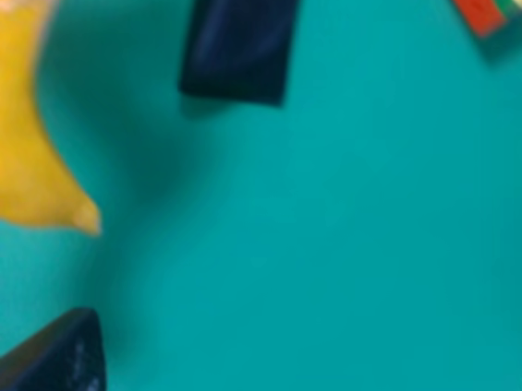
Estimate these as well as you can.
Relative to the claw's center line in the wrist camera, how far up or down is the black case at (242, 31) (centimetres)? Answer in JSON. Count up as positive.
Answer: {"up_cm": 3.2}
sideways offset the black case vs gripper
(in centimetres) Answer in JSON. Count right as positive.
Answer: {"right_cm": -3.5}
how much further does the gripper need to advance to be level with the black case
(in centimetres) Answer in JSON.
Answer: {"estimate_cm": 24.9}
